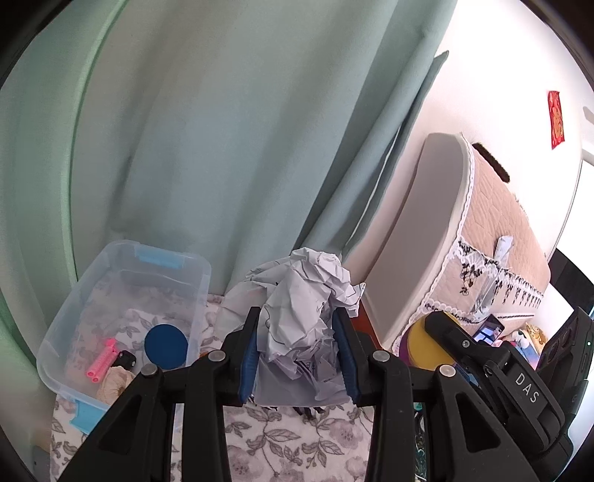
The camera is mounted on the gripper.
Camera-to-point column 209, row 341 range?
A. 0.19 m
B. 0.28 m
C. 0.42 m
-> C
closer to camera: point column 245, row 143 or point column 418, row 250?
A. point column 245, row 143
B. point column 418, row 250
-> A
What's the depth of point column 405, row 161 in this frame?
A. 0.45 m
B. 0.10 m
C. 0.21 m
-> A
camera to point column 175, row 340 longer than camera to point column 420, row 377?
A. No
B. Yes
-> B
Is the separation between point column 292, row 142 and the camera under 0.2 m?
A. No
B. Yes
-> A
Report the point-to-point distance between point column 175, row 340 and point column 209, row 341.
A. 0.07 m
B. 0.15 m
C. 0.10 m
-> C
